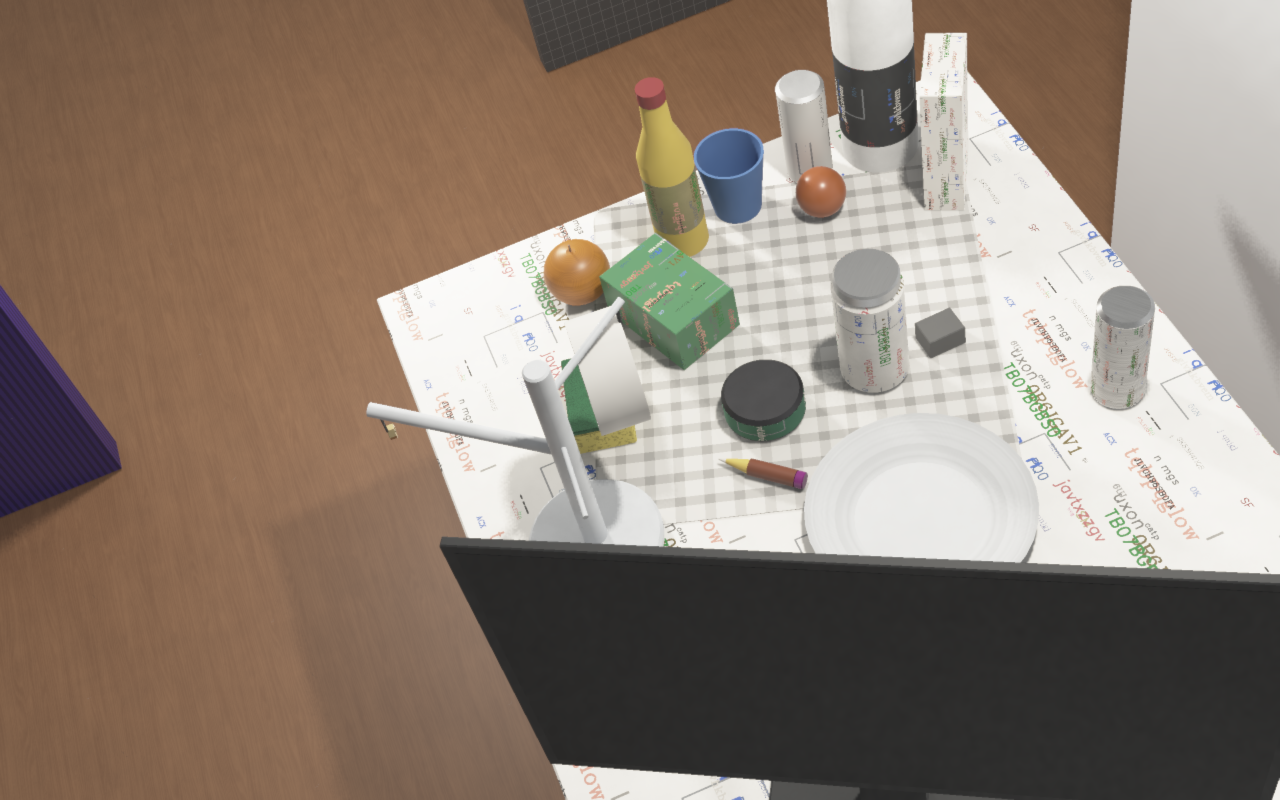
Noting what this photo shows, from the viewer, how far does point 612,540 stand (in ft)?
5.276

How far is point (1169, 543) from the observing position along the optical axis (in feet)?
4.982

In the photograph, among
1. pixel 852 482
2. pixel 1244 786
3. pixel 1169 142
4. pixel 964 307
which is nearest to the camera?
pixel 1244 786

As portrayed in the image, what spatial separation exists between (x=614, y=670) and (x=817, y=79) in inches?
31.63

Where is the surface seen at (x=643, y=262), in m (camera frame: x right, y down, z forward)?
(0.004, -0.148, 1.757)

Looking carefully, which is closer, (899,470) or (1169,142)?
(899,470)

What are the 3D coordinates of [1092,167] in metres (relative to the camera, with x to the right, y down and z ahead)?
(0.749, -0.385, 2.699)

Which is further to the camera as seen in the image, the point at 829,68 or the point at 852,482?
the point at 829,68

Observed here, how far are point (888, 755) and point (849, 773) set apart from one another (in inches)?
2.06

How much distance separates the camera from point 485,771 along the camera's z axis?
2232 mm

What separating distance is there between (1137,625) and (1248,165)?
992 millimetres

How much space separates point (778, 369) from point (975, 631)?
60.9 centimetres

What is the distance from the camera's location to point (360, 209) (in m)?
2.939

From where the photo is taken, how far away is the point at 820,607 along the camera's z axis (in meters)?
1.106

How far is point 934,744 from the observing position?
125.2cm

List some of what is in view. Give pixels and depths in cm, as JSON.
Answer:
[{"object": "marker", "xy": [769, 471], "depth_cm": 162.2}]

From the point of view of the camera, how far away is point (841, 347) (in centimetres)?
164.2

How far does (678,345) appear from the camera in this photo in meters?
1.703
